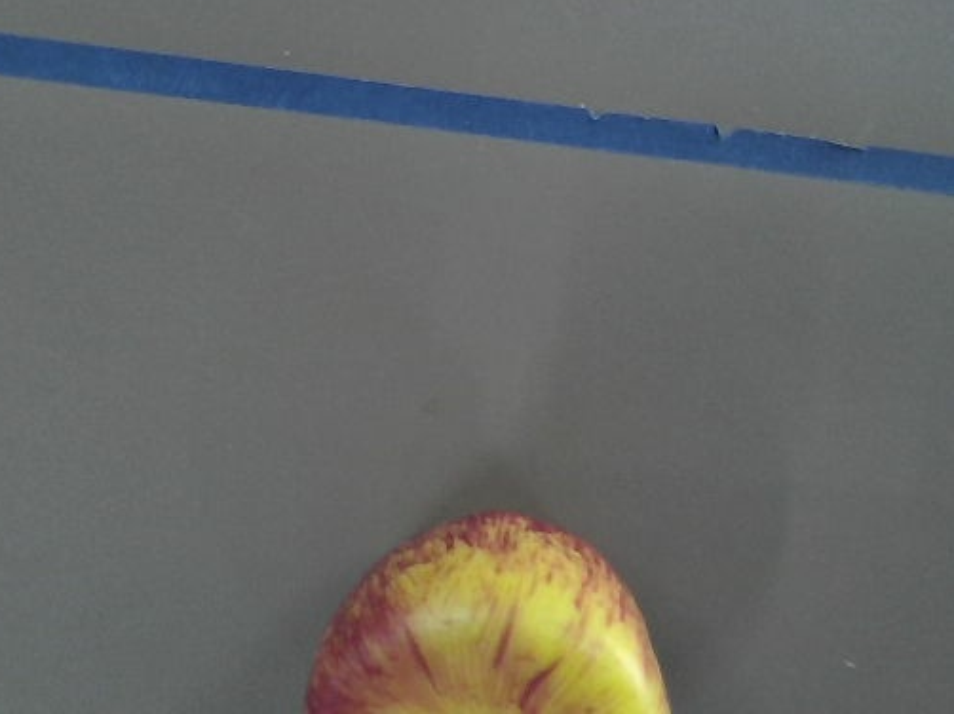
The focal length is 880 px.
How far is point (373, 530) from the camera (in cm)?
20.6
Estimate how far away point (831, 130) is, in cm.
21.6
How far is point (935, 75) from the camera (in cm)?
21.8
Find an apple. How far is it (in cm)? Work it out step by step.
Location: (495, 614)
Opposite edges: (337, 613), (639, 613)
Span in the image = 639 − 337 = 302 px
Physical span ≈ 5.8 cm
Depth = focal length × physical span / span in the image = 880 × 5.8 / 302 = 16.9 cm
